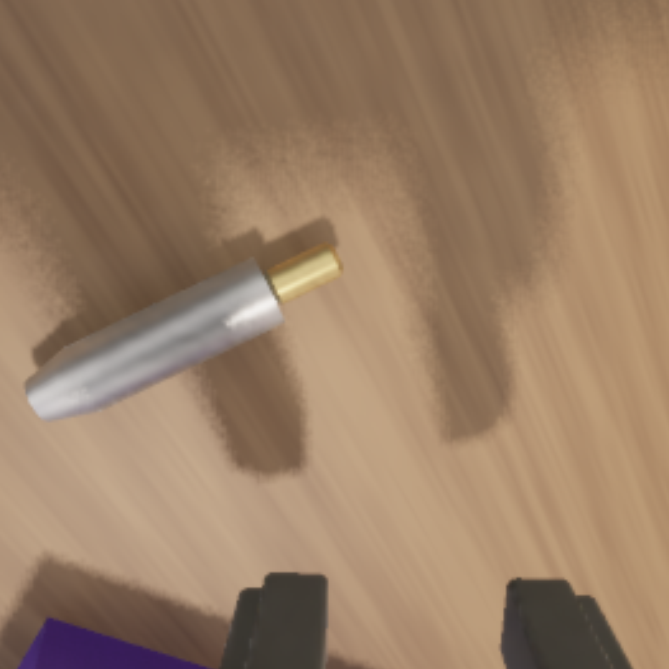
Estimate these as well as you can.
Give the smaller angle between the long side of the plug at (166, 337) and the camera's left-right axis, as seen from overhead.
~23°.
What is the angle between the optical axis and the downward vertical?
~21°.
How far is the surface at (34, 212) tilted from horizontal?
~0°.
